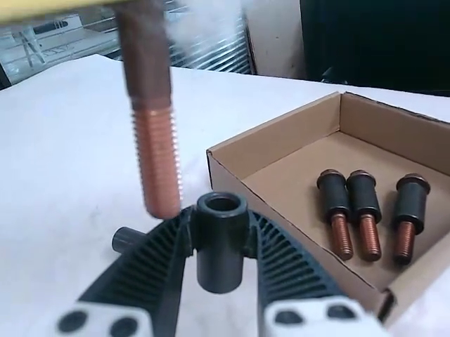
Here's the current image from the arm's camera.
**Question:** I'm about to grab the small dark cylinder near <221, 215>. How wide is it? I need it in m. Reply in plain English.
**Answer:** Just about 0.018 m.

**Question:** Based on this photo, what's the distance between the small dark cylinder near <221, 215> and the bolt near <330, 180>? I need it in m. Reply in plain English.
**Answer:** ~0.148 m

**Question:** Compute the real length of the small dark cylinder near <221, 215>. I need it in m. Reply in plain English.
**Answer:** Looks like 0.039 m.

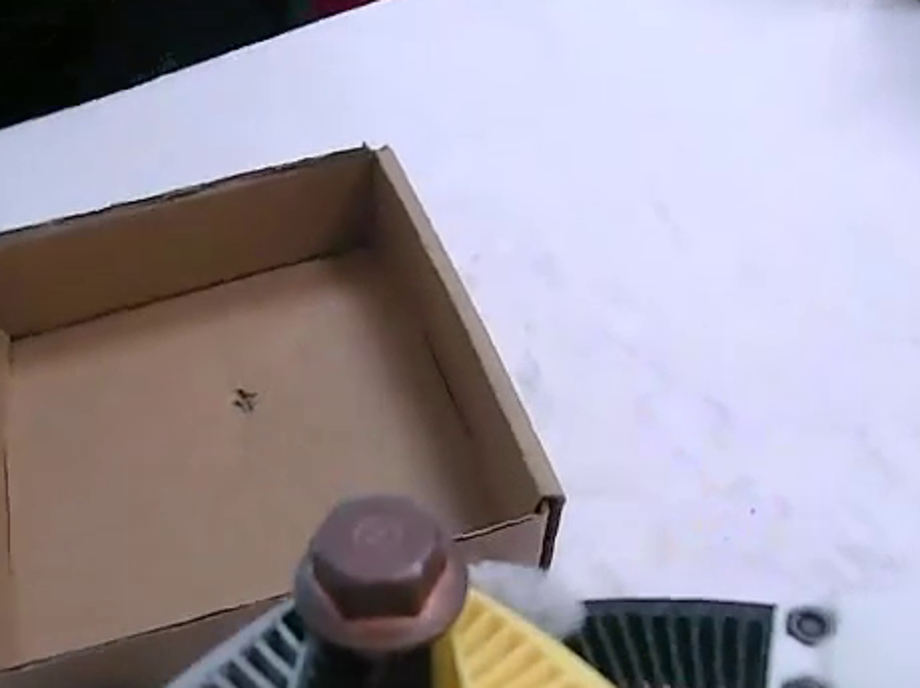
**Question:** I'm about to grab the copper bolt near <382, 579>. How wide is it? I need it in m. Reply in plain English.
**Answer:** Just about 0.021 m.

**Question:** Based on this photo, what's the distance between the copper bolt near <382, 579> and the cardboard box near <164, 375>? I need it in m. Reply in plain English.
**Answer:** ~0.219 m

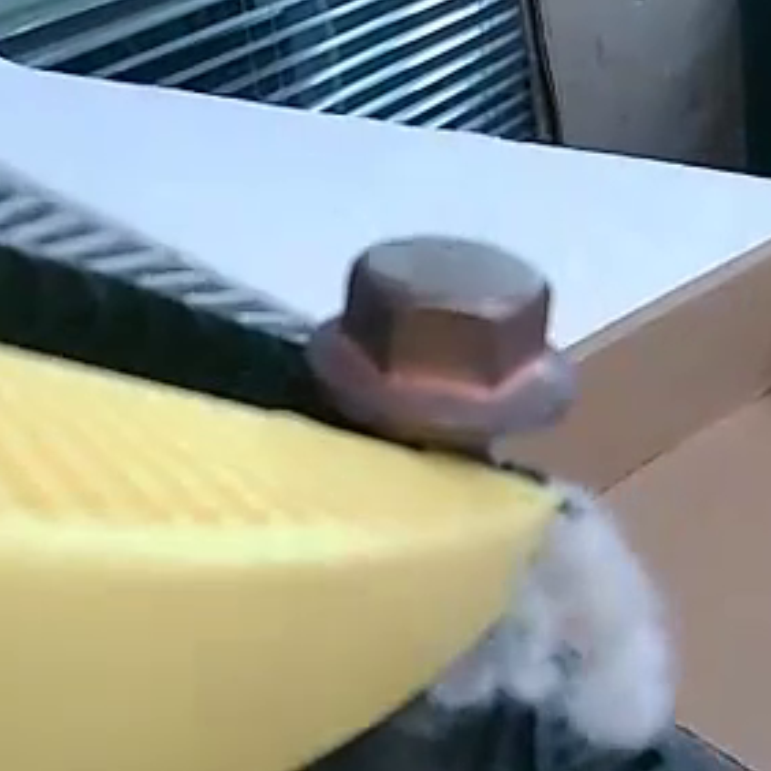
**Question:** I'm about to grab the rusty bolt near <433, 356>. How wide is it? I need it in m. Reply in plain English.
**Answer:** Just about 0.017 m.

